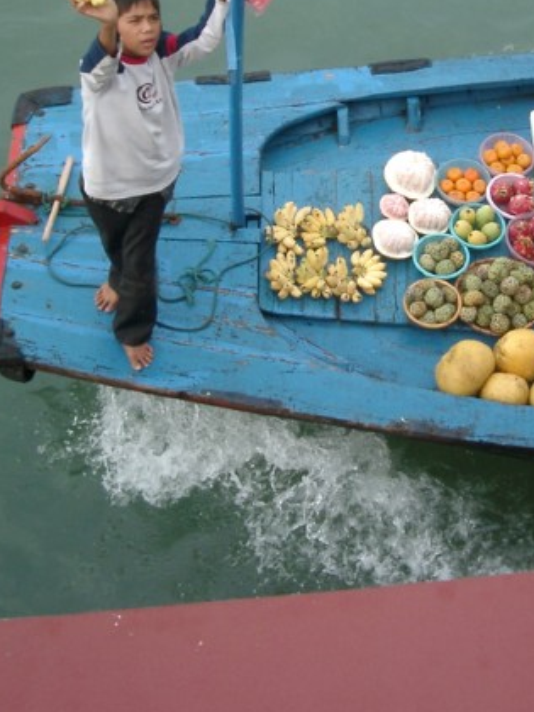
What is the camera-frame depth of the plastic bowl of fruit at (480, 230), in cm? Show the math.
Opposite edges: (450, 228), (503, 228)
Physical span across the view: about 26.7 cm
Apparent span = 503 - 450 = 53 px
Focal length: about 1090 px
Distance = focal length * physical span / apparent span = 1090 * 26.7 / 53 = 549.1 cm
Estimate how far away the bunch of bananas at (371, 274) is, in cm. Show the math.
Opposite edges: (368, 248), (368, 295)
Physical span across the view: about 23.0 cm
Apparent span = 295 - 248 = 47 px
Distance = focal length * physical span / apparent span = 1090 * 23.0 / 47 = 533.4 cm
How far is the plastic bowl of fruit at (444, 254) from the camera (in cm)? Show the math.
Opposite edges: (412, 257), (469, 257)
Physical span across the view: about 28.2 cm
Apparent span = 469 - 412 = 57 px
Distance = focal length * physical span / apparent span = 1090 * 28.2 / 57 = 539.3 cm
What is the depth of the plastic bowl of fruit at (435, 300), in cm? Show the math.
Opposite edges: (402, 303), (461, 303)
Physical span across the view: about 27.9 cm
Apparent span = 461 - 402 = 59 px
Distance = focal length * physical span / apparent span = 1090 * 27.9 / 59 = 515.4 cm
